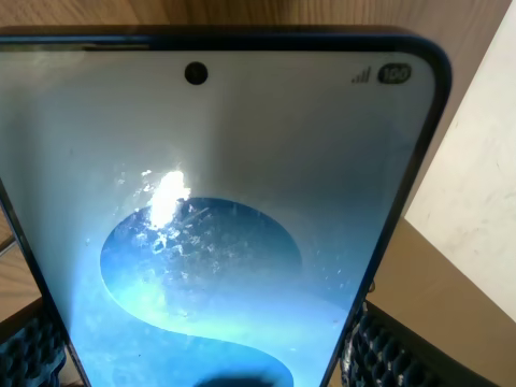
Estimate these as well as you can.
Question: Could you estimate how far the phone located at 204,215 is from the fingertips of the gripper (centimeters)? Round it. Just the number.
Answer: 4

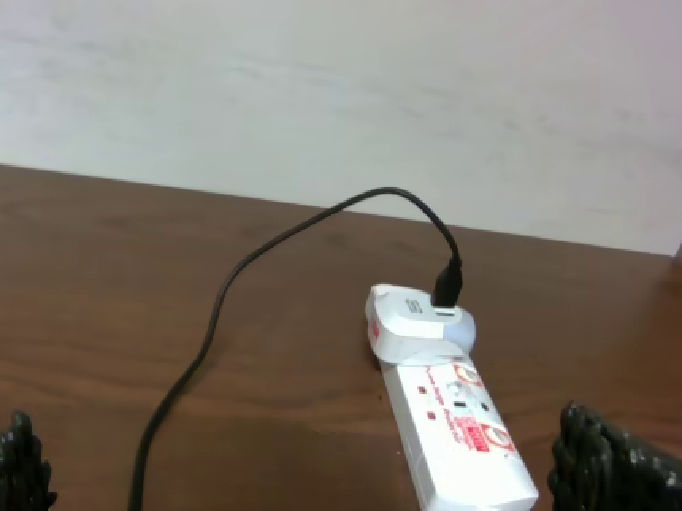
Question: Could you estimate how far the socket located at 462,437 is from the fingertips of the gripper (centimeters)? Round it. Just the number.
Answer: 24

